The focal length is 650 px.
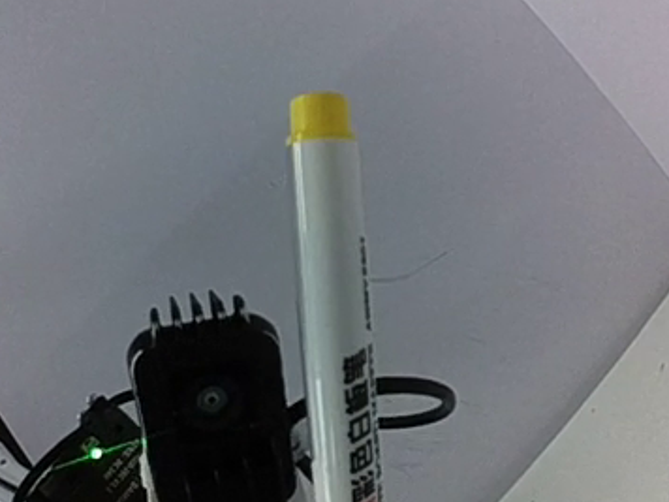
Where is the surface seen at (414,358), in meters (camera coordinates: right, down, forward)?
(0.090, 0.121, 0.723)

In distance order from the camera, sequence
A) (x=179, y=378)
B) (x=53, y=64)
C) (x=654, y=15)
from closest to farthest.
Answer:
(x=179, y=378), (x=654, y=15), (x=53, y=64)

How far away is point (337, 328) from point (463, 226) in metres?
0.68

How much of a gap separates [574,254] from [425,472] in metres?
0.32

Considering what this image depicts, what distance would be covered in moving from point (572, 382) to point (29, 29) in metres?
0.78

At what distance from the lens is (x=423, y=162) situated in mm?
743

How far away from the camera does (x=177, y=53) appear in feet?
2.29

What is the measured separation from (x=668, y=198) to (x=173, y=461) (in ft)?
2.73

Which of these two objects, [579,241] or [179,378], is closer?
[179,378]

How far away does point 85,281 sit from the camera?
2.165 feet

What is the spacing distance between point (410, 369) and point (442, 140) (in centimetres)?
26.9

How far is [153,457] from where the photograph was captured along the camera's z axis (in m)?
0.14

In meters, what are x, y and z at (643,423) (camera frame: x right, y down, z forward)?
(0.322, 0.179, 0.606)

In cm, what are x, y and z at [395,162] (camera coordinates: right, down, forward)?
(7.0, -10.1, 73.6)

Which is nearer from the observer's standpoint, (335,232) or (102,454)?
(335,232)

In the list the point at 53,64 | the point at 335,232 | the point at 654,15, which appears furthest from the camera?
the point at 53,64

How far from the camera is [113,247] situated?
66.9 cm

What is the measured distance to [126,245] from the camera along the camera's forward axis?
0.67m

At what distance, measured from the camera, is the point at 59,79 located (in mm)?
671

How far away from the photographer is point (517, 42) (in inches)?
30.65

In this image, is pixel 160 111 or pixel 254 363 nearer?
pixel 254 363

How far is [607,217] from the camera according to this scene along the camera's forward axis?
783 mm

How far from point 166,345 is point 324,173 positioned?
3.06 inches
